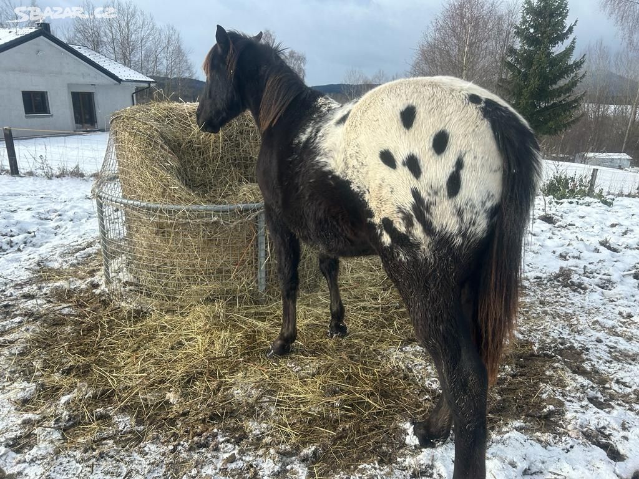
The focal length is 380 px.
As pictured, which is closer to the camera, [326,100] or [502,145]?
[502,145]

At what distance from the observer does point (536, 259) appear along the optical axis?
451 cm

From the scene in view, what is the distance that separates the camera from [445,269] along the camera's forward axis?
167cm

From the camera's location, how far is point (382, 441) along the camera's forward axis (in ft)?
6.91

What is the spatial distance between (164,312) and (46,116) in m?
20.6

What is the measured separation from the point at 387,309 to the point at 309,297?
777mm

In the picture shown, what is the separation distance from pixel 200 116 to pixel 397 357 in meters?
2.39

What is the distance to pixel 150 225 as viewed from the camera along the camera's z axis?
353 centimetres

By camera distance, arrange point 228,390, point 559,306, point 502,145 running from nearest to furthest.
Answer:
point 502,145
point 228,390
point 559,306

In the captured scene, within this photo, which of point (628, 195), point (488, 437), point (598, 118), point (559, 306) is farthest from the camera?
point (598, 118)

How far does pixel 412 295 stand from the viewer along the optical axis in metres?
1.78

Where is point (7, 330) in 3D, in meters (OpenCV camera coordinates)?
(-2.54, 0.74, 3.08)

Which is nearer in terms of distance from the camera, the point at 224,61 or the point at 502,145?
the point at 502,145

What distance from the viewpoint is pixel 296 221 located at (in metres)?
2.36

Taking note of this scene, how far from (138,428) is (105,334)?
1.23 m

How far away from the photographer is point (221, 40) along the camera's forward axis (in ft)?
8.50

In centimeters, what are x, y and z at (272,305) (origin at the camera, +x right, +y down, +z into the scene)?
(-44, 62, 356)

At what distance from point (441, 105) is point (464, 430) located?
1458 millimetres

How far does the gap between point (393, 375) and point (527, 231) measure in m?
1.37

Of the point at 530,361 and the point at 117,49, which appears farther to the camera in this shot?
the point at 117,49

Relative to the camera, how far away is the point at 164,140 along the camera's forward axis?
12.3ft

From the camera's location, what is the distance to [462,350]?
1.71m

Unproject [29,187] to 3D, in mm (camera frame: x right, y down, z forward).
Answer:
(-5509, -988, 7191)
